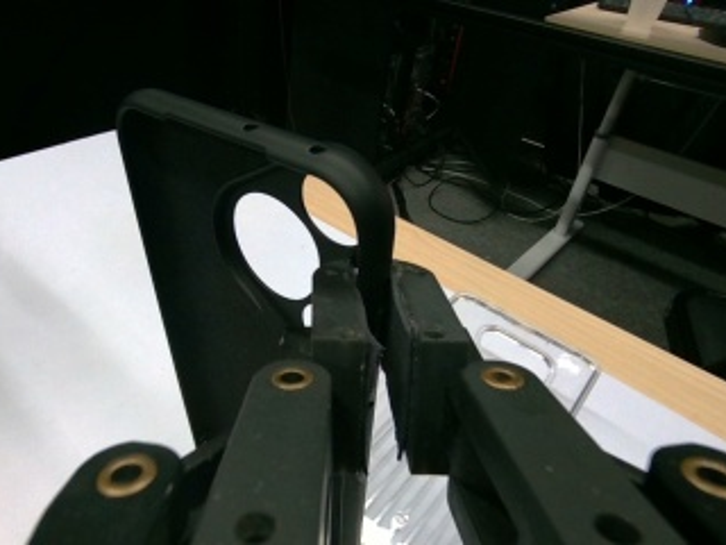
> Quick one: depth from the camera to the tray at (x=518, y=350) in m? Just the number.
0.326
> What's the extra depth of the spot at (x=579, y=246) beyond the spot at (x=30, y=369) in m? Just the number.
1.460
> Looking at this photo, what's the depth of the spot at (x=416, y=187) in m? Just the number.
2.012
